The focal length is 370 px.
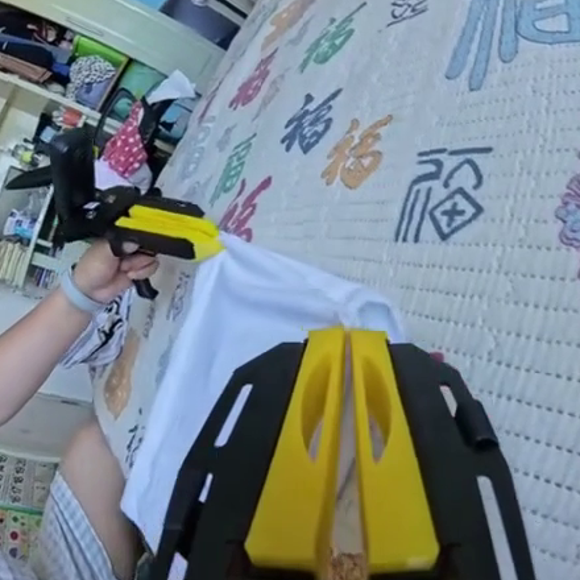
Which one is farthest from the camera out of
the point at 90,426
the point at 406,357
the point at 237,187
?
the point at 90,426

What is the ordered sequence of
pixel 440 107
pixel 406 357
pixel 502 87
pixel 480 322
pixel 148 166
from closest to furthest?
pixel 406 357 < pixel 480 322 < pixel 502 87 < pixel 440 107 < pixel 148 166

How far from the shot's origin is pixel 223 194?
0.467 metres

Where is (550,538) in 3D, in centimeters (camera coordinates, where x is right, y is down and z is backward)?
(9.1, 8.7, -9.0)

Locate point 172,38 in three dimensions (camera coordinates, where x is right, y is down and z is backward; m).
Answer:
(-0.796, -1.618, -2.072)

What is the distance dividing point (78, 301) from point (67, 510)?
0.401 meters

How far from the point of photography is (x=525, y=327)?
0.421 ft

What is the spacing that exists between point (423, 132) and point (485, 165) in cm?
5.9

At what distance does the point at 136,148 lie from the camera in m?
1.230

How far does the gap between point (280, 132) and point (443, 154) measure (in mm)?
232

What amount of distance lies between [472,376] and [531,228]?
7.0 cm

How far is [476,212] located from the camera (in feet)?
0.542

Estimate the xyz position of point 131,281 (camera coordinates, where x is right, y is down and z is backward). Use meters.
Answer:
(-0.181, -0.013, -0.406)

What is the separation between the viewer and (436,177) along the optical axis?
7.60 inches

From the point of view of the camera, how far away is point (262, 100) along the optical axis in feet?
1.599

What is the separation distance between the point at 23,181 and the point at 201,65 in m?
1.509

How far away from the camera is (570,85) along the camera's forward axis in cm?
14.0

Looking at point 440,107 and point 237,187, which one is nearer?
point 440,107

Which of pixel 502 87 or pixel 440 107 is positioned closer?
pixel 502 87

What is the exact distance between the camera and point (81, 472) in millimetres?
566

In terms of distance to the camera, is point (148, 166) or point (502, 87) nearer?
point (502, 87)

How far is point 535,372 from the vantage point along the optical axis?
11.9 cm

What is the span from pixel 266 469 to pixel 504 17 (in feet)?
0.955
